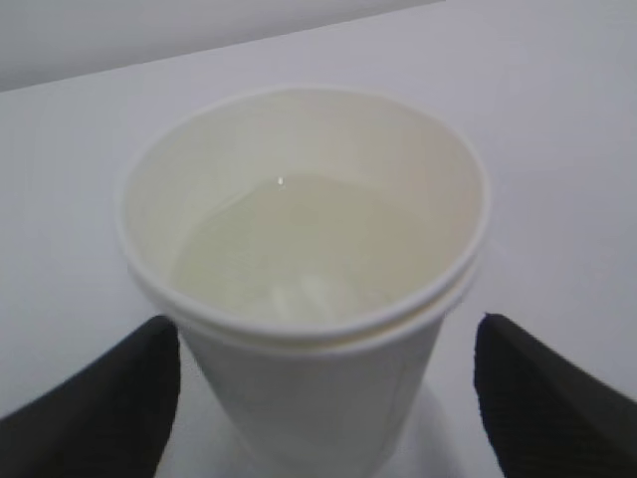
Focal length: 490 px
Does the cup at (304, 300) appear closer to the camera than the surface at (495, 334) in this picture? True or false? Answer: False.
Does the surface at (520, 146) appear closer to the camera than the surface at (388, 285) in this picture? True or false? Answer: False.
Does the surface at (581, 74) appear closer to the camera than the surface at (65, 349) in this picture? True or false? Answer: False.
